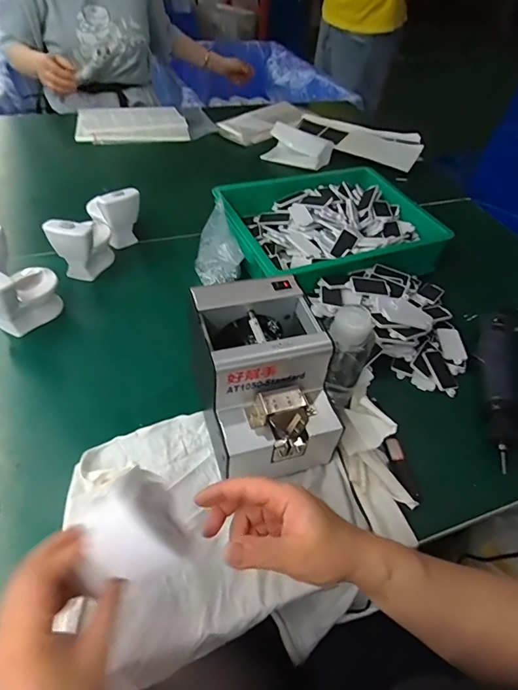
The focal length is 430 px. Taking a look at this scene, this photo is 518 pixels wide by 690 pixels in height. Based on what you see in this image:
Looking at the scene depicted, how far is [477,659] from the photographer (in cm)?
34.1

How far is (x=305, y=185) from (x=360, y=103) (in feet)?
2.235

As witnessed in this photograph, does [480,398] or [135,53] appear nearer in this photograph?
[480,398]

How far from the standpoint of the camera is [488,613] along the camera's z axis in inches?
13.67

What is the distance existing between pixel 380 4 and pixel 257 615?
161.3cm

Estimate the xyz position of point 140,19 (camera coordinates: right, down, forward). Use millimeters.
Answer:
(-324, -891, 1167)

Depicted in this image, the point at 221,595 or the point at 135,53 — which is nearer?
the point at 221,595

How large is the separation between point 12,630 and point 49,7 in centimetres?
133.9

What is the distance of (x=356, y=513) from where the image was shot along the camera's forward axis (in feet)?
1.497

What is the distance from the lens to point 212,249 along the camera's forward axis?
0.683m

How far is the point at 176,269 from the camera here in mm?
713

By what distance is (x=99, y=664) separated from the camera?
290 millimetres

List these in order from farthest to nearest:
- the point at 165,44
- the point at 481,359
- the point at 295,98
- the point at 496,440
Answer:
the point at 295,98, the point at 165,44, the point at 481,359, the point at 496,440

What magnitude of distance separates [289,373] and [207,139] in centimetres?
77.8

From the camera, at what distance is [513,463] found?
499 millimetres

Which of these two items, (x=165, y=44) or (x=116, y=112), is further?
(x=165, y=44)

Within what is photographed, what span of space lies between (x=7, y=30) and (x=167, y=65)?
1.534 feet

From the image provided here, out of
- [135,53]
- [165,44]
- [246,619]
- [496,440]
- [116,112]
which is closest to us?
[246,619]

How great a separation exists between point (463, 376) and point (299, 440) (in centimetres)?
29.0

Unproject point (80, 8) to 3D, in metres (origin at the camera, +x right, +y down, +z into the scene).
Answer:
(-0.446, -0.843, 1.070)

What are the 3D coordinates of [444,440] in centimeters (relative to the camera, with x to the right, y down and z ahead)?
(22.7, 11.7, 52.4)

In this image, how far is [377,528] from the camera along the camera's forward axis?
1.468ft

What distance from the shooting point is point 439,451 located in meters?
0.517
